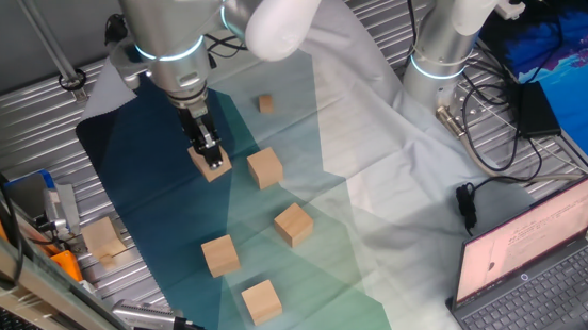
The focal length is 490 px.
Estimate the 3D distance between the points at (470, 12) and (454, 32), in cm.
6.1
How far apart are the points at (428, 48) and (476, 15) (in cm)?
12.3
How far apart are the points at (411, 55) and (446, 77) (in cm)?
9.1
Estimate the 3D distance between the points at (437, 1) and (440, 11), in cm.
1.9
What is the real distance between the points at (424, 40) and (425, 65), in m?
0.059
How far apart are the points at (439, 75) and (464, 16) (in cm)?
17.3
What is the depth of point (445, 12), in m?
0.932
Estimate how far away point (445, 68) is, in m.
1.054
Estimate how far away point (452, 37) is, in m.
0.976
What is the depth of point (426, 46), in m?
1.024
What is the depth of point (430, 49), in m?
1.022
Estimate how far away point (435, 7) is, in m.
0.958
